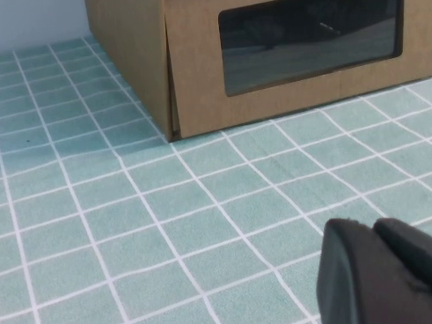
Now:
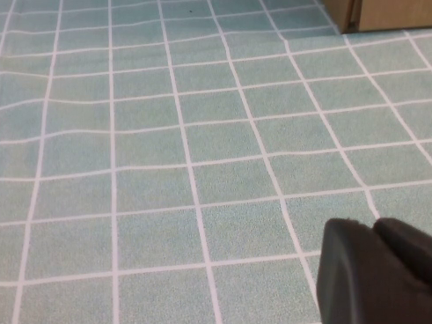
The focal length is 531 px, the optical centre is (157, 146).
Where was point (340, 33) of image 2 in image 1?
[168, 141]
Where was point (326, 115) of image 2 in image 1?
[163, 225]
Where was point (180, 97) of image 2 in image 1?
[22, 233]
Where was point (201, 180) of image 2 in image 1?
[47, 322]
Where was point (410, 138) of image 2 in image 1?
[237, 234]
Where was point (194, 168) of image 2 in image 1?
[40, 310]
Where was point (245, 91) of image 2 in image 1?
[86, 215]
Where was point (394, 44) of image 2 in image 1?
[215, 145]
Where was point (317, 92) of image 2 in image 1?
[153, 204]
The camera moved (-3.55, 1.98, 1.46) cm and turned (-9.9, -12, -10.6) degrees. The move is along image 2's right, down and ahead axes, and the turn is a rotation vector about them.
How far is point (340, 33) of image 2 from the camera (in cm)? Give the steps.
Match in image 1: (168, 141)
Lens distortion: small
Without the rotation = (168, 141) rotated by (9.9, 12, 10.6) degrees = (292, 60)
Shift in x = 292 − 340 = -48 px
Pixels from centre = 292 − 157 = 135 px
Depth = (focal length × move right − pixels from centre × move ahead) / shift = (531 × (-3.55) − 135 × 1.46) / (-48) = (-1885.05 − 197.1) / (-48) = -2082.15 / (-48) = 43.4 cm
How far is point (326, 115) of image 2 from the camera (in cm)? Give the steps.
Match in image 1: (163, 225)
Lens distortion: small
Without the rotation = (163, 225) rotated by (9.9, 12, 10.6) degrees = (269, 144)
Shift in x = 269 − 326 = -57 px
Pixels from centre = 269 − 157 = 112 px
Depth = (focal length × move right − pixels from centre × move ahead) / shift = (531 × (-3.55) − 112 × 1.46) / (-57) = (-1885.05 − 163.52) / (-57) = -2048.57 / (-57) = 35.9 cm
